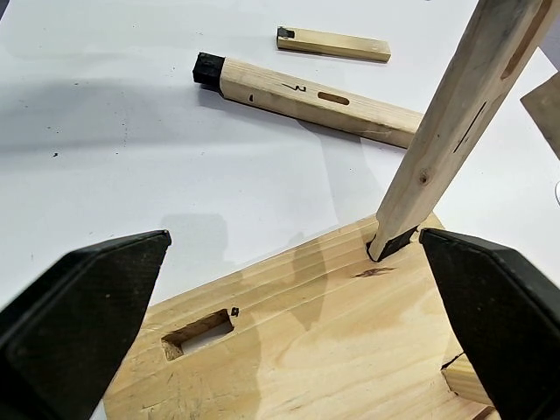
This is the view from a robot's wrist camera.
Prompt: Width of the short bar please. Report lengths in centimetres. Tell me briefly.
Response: Maybe 3 cm.

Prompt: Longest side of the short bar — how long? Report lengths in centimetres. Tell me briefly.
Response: Roughly 13 cm.

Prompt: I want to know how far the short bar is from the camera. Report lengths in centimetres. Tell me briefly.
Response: Looks like 30 cm.

